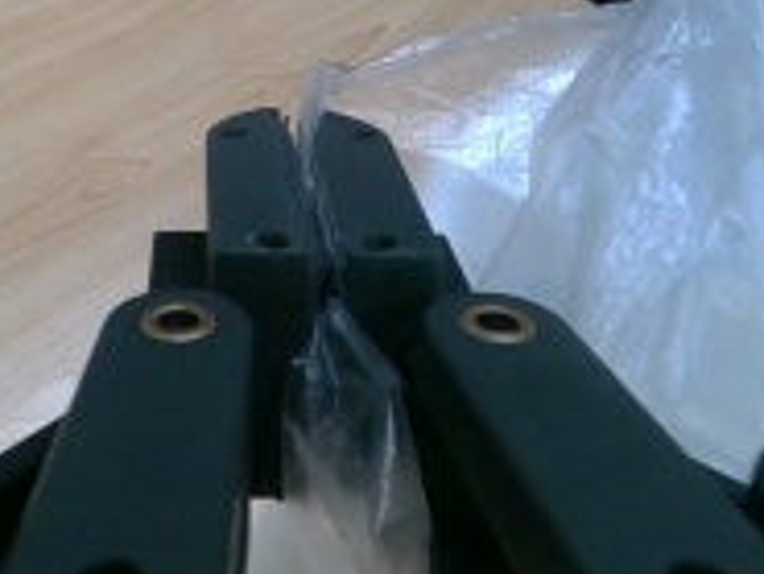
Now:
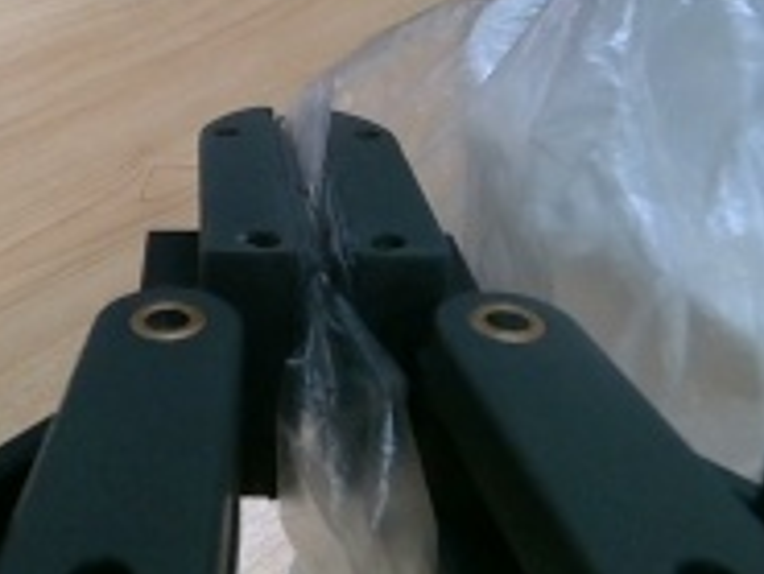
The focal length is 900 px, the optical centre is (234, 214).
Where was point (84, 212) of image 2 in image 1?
[31, 209]
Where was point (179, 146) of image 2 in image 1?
[127, 139]
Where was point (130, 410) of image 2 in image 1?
on the gripper
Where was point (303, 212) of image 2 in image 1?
on the gripper
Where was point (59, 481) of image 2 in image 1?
on the gripper
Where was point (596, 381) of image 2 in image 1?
on the gripper
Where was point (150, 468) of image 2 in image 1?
on the gripper
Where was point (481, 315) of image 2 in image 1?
on the gripper
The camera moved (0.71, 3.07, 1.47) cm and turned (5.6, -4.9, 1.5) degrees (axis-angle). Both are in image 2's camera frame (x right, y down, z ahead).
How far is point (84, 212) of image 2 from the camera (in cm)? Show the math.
Same point in image 1: (31, 209)
Lens distortion: small
With the camera's turn undone = (31, 209) rotated by (-5.6, 4.9, -1.5) degrees = (111, 301)
Disparity in y = 301 − 212 = 89 px
Pixels from centre = 301 − 214 = 87 px
Depth = (focal length × move down − pixels from centre × move ahead) / disparity = (900 × 3.07 − 87 × 1.47) / 89 = (2763 − 127.89) / 89 = 2635.11 / 89 = 29.6 cm
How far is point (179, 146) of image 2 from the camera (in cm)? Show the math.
Same point in image 1: (127, 139)
Lens distortion: small
With the camera's turn undone = (127, 139) rotated by (-5.6, 4.9, -1.5) degrees = (204, 229)
Disparity in y = 229 − 146 = 83 px
Pixels from centre = 229 − 214 = 15 px
Depth = (focal length × move down − pixels from centre × move ahead) / disparity = (900 × 3.07 − 15 × 1.47) / 83 = (2763 − 22.05) / 83 = 2740.95 / 83 = 33.0 cm
